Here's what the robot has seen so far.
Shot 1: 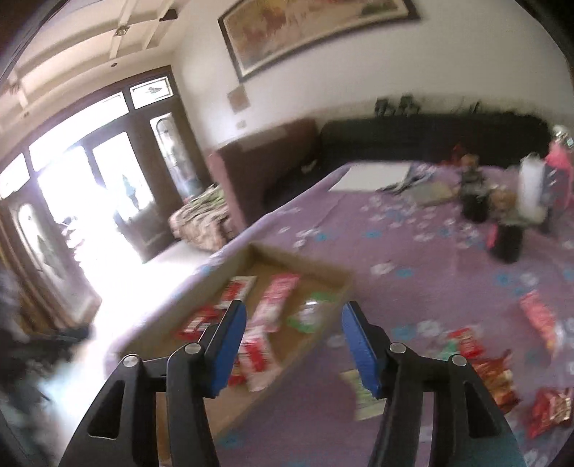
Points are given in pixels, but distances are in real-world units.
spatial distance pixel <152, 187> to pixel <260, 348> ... 315.8 cm
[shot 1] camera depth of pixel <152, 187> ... 266.2 cm
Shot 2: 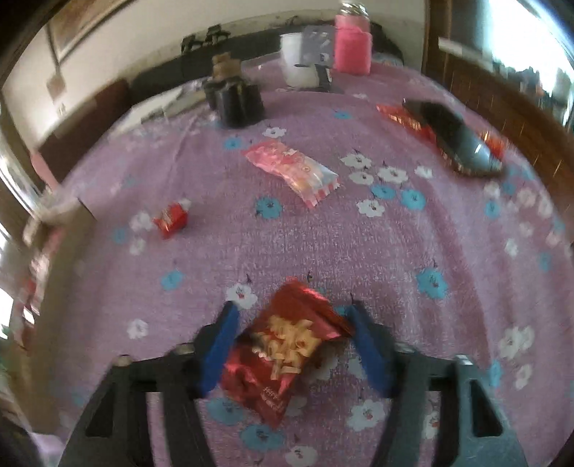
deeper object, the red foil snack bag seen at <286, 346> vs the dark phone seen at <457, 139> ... The dark phone
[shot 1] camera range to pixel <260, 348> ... 21.3 cm
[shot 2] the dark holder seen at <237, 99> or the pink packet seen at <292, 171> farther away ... The dark holder
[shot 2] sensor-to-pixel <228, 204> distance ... 18.3 cm
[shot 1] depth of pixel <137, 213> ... 255.3 cm
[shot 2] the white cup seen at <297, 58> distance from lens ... 27.7 cm
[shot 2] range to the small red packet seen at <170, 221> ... 16.9 cm
